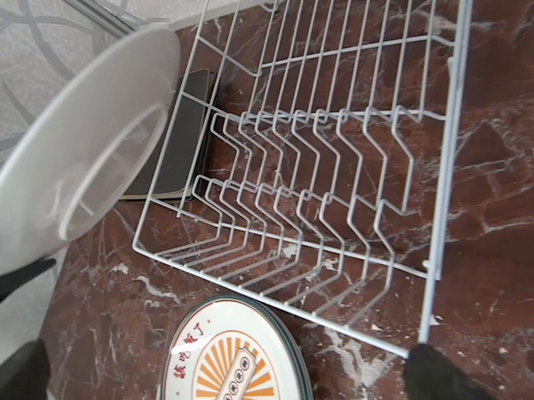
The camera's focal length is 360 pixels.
1. To reach the round white plate at (75, 163), does the dish rack at (311, 210) need to go left or right, judging by the image?
A. left
B. right
A. left
2. In terms of distance from the camera, is the dish rack at (311, 210) closer or farther than the round white plate at (75, 163)?
A. farther
B. closer
A. farther
